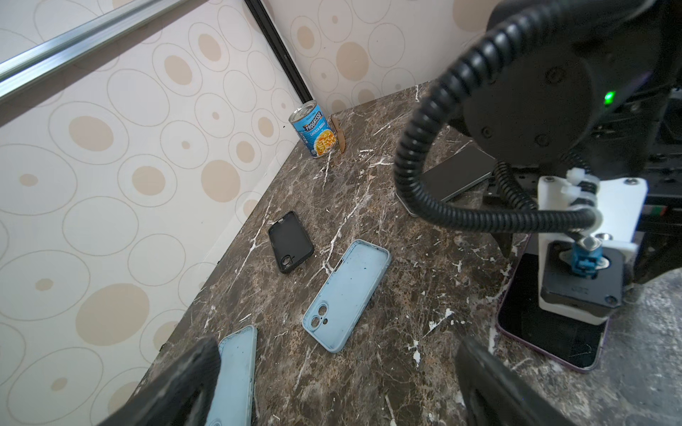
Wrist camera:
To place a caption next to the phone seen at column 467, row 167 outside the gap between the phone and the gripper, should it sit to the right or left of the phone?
Right.
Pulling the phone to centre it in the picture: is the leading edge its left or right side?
Left.
